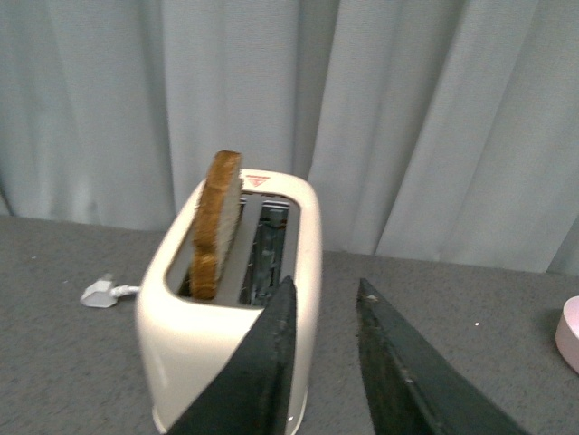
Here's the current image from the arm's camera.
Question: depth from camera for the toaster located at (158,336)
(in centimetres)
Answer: around 22.5 centimetres

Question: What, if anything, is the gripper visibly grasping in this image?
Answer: Nothing visible

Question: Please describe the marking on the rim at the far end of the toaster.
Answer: There is a small red triangular marking on the white rim.

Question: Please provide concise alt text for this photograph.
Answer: A white toaster with a slice of bread in one slot stands on a dark grey surface before a pale grey curtain, with dark gripper fingers in the foreground.

